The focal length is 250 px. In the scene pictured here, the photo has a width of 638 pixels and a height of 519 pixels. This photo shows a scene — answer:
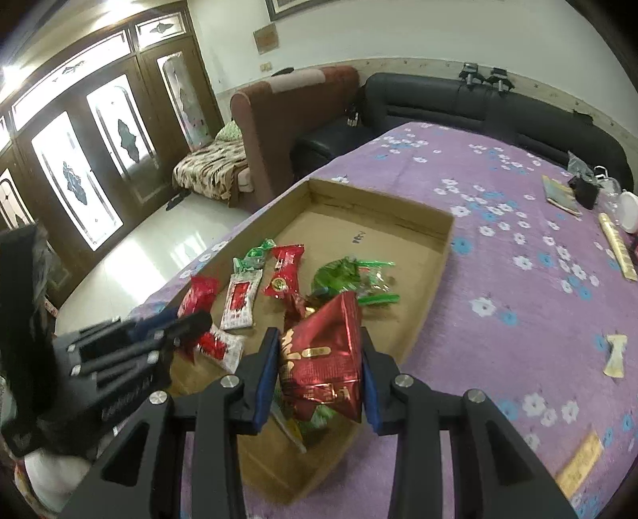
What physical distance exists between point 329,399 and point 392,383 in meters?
0.026

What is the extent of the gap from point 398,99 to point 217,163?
1426 mm

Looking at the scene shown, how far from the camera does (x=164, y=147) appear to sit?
7.290 feet

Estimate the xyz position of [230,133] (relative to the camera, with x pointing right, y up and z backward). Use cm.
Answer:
(-89.9, 140.6, -212.9)

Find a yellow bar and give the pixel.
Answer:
[578, 465]

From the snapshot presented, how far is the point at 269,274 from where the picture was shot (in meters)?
0.265

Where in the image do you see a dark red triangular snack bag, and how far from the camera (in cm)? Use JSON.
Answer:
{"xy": [323, 351], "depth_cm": 9.5}

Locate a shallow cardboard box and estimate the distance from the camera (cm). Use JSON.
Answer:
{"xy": [435, 256], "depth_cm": 24.5}

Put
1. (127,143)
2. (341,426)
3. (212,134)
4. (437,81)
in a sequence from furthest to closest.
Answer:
(212,134), (127,143), (437,81), (341,426)

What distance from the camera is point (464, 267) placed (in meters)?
0.229

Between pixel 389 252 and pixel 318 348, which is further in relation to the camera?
pixel 389 252

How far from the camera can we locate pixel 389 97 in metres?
1.188

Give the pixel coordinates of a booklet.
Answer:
[560,196]

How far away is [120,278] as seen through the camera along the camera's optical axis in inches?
67.13

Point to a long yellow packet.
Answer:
(618,246)

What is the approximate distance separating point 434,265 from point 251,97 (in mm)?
1186

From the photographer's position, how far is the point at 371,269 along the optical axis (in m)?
0.224

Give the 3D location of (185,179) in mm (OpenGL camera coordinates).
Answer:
(-1300, 886, -2038)

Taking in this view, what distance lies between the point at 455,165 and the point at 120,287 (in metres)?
2.339

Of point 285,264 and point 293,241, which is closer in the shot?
point 285,264

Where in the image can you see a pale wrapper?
(614, 355)

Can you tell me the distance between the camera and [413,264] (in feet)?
0.796

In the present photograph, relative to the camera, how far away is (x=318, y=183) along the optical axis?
31.9 centimetres
